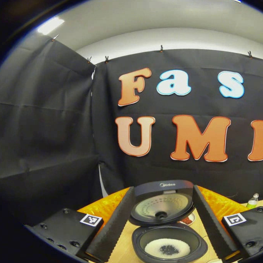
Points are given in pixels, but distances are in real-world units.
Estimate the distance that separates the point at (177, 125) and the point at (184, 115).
Around 8.9 cm.
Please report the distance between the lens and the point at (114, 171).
Around 106.7 cm.
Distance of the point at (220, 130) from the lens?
Around 60.0 cm.
